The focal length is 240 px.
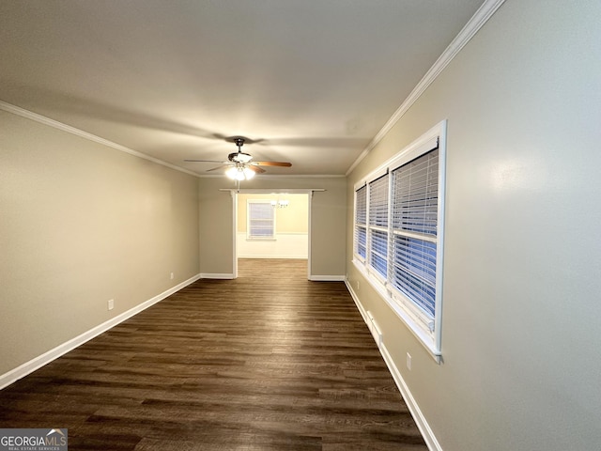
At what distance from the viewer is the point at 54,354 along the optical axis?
8.08ft

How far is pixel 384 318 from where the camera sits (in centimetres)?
253

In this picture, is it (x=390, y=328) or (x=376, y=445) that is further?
(x=390, y=328)

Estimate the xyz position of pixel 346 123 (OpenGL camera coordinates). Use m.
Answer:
(0.47, 1.04, -2.44)

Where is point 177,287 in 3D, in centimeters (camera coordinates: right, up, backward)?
(-246, -124, -477)

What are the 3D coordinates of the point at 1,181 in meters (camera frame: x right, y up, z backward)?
(-2.54, 0.37, -2.03)

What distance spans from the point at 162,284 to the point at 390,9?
4.79 m

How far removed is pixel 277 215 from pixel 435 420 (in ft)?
25.2

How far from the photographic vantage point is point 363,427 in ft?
5.56

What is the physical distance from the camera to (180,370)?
2320mm

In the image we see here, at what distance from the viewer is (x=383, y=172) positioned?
2.62m

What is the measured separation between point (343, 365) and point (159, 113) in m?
3.00

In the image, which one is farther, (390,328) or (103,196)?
(103,196)

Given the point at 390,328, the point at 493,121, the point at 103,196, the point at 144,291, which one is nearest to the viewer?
the point at 493,121

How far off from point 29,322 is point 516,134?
3812 mm

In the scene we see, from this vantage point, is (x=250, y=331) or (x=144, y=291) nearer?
(x=250, y=331)

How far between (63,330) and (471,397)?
11.9 ft

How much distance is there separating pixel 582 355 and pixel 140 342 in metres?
3.59

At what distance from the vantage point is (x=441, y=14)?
1.14m

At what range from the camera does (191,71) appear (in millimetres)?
1602

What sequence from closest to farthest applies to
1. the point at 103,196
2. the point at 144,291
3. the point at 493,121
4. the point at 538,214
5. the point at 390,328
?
the point at 538,214
the point at 493,121
the point at 390,328
the point at 103,196
the point at 144,291

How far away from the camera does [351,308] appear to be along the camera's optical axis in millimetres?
3918

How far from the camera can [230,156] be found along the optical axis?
2982mm
